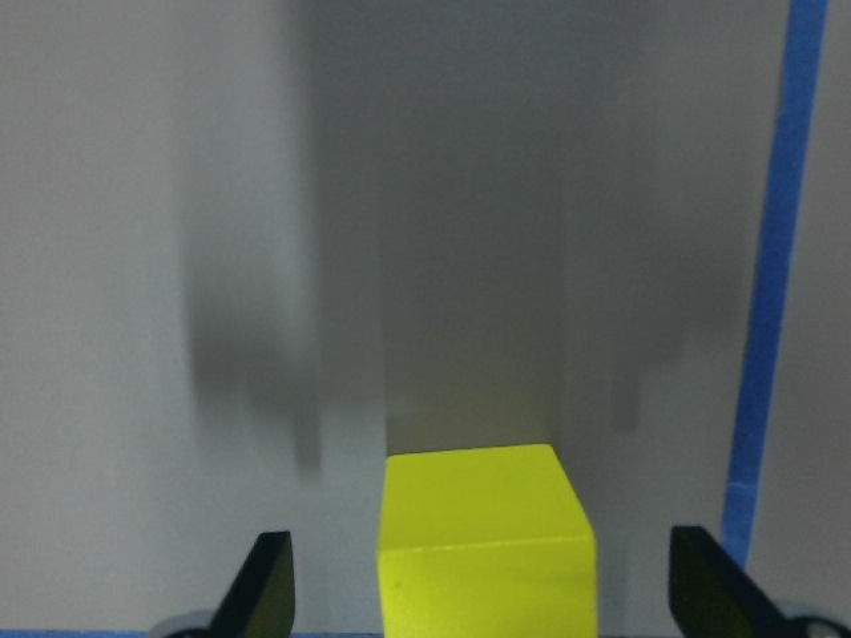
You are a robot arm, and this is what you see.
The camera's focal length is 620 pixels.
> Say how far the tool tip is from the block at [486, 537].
18 millimeters in a straight line.
